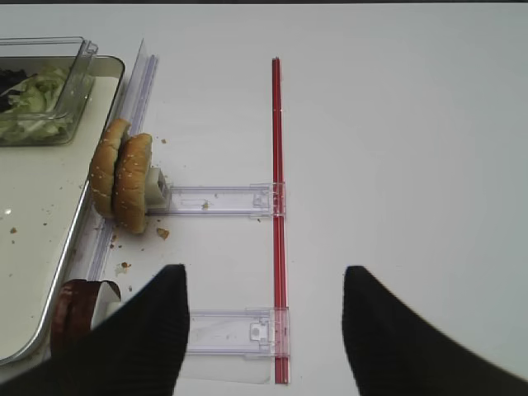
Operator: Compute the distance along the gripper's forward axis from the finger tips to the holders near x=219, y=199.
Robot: 186 millimetres more.
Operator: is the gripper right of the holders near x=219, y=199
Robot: Yes.
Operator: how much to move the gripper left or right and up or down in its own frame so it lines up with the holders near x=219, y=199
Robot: Shift 35 millimetres to the left and 50 millimetres down.
